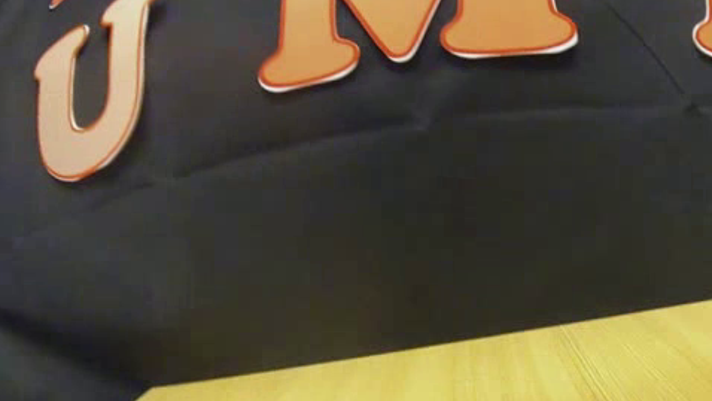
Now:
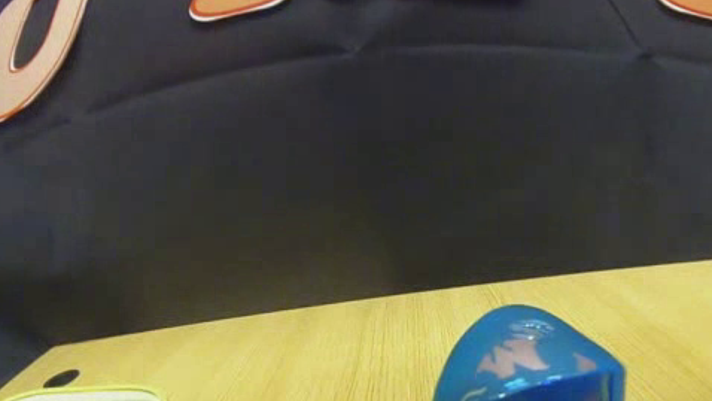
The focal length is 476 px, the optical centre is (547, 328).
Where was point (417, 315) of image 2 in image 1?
[501, 362]
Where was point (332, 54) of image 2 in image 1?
[405, 124]
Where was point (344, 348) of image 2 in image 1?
[441, 392]
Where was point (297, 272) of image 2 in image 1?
[387, 320]
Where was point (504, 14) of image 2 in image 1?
[557, 76]
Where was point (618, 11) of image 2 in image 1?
[661, 62]
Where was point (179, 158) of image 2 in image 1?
[267, 221]
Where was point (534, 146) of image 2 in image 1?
[596, 200]
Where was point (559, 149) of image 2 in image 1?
[619, 201]
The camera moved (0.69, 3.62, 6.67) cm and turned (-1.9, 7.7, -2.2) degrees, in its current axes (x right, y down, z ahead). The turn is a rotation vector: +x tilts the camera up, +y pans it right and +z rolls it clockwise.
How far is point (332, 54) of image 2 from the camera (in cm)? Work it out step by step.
Same point in image 1: (405, 124)
Lens distortion: too large to triangulate
Estimated depth ≈ 38.9 cm
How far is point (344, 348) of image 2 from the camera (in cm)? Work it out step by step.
Same point in image 1: (441, 392)
Lens distortion: too large to triangulate
Estimated depth ≈ 42.8 cm
